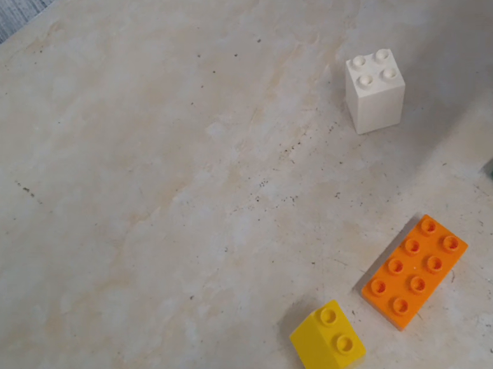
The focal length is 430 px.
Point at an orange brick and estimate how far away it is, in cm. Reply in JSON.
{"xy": [405, 281], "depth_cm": 24.7}
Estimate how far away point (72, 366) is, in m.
0.258
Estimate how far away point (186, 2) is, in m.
0.380
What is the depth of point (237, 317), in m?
0.259
